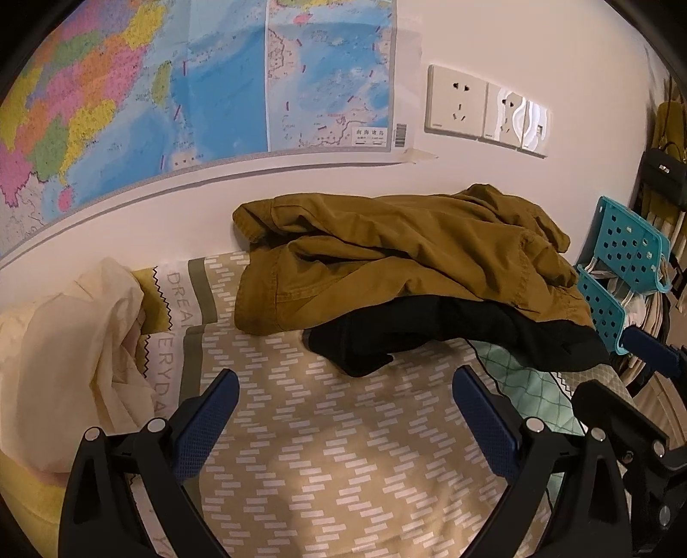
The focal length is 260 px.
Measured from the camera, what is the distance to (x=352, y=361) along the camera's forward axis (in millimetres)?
236

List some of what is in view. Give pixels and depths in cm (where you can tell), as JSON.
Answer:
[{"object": "patterned bedspread", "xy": [326, 434], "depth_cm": 20.4}, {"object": "map", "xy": [171, 99], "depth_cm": 16.5}, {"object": "black garment", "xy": [434, 335], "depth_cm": 23.6}, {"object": "cream sheet", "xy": [64, 365]}, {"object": "teal perforated rack", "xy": [622, 266]}, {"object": "crumpled mustard-brown jacket", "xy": [408, 253], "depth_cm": 24.8}]

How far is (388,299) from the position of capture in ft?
0.76

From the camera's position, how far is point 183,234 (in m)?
0.26

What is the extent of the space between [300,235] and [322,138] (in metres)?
0.11

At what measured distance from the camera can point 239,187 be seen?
25.0cm

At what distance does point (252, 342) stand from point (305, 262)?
106 mm

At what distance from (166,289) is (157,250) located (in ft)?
0.16

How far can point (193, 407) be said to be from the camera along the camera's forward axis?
0.253 ft

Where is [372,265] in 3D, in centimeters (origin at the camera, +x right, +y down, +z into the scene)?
(2.6, -2.4, 24.3)

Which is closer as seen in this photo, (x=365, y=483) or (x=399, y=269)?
(x=365, y=483)

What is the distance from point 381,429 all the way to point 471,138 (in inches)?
14.00

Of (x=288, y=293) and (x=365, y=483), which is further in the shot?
(x=288, y=293)

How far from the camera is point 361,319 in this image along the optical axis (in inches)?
8.91

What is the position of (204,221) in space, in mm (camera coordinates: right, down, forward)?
(-157, -79, 260)

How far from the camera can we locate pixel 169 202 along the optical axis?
0.758ft

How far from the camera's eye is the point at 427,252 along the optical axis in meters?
0.24
